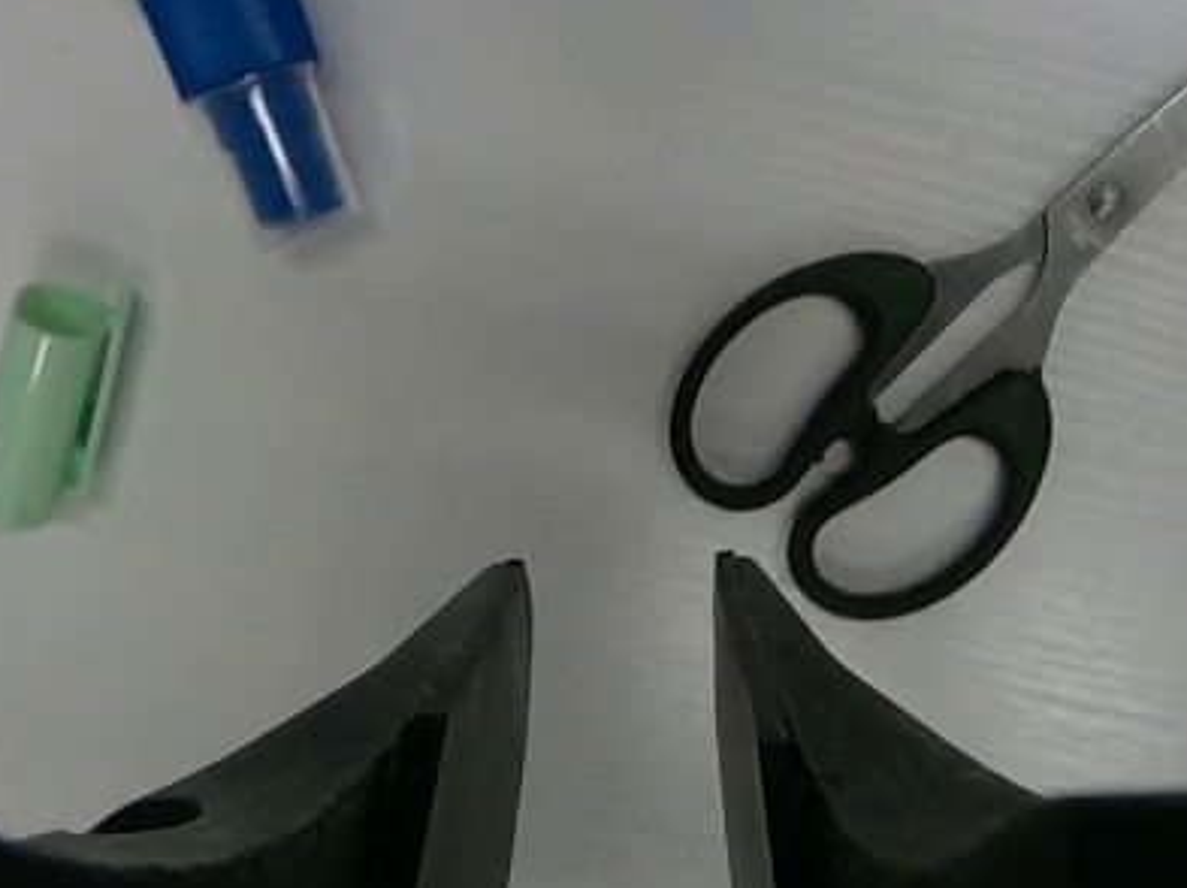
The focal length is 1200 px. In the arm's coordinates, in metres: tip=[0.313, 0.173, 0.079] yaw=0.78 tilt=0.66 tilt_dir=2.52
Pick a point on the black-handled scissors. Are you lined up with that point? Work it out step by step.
Black-handled scissors: at (901, 300)
Going straight down, the gripper lands at: (672, 476)
Error right in the image ≈ 0.037 m
Error up in the image ≈ 0.029 m
Image right, in the arm's axes = (cos(yaw), sin(yaw)) = (cos(0.78), sin(0.78)) = (0.711, 0.703)
Image up, in the arm's axes = (-sin(yaw), cos(yaw)) = (-0.703, 0.711)
Move = error right × image right + error up × image up = 0.037 × (0.711, 0.703) + 0.029 × (-0.703, 0.711) = (0.006, 0.047) m
New position = tip + move = (0.313, 0.173) + (0.006, 0.047) = (0.319, 0.220) m
Distance to move = √(0.006² + 0.047²) = 0.047 m
Lined up (within 0.02 m)? 0.047 ≥ 0.02, so no
